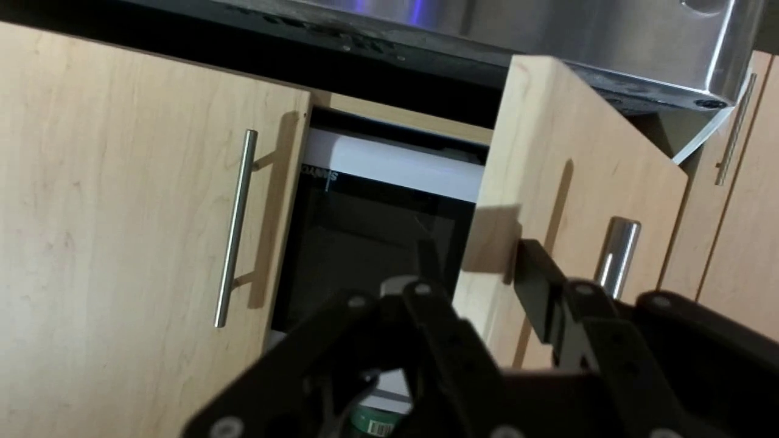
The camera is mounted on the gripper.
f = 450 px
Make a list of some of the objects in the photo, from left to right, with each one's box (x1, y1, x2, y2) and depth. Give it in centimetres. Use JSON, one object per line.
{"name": "wooden cabinet door", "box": [0, 24, 310, 438], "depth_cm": 46.0}
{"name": "stainless steel appliance", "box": [215, 0, 764, 113], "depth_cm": 36.9}
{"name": "black white microwave", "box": [269, 109, 487, 412], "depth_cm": 49.8}
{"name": "wooden cabinet door", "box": [661, 52, 772, 300], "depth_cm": 48.2}

